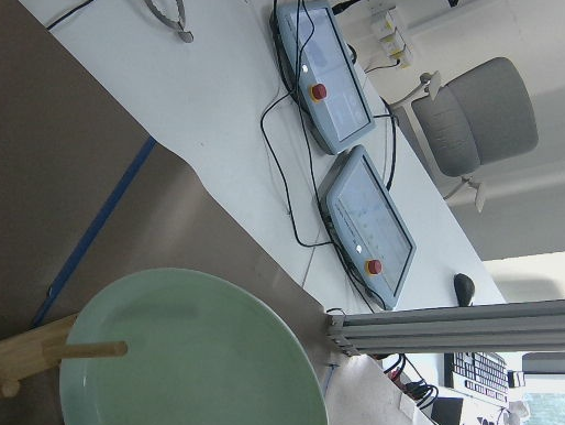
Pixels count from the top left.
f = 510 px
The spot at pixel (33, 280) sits 415mm from the camera.
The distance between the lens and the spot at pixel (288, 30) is 921mm.
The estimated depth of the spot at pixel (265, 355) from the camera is 304mm.
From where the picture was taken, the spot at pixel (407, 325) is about 648mm away.
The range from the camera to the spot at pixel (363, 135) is 1067mm.
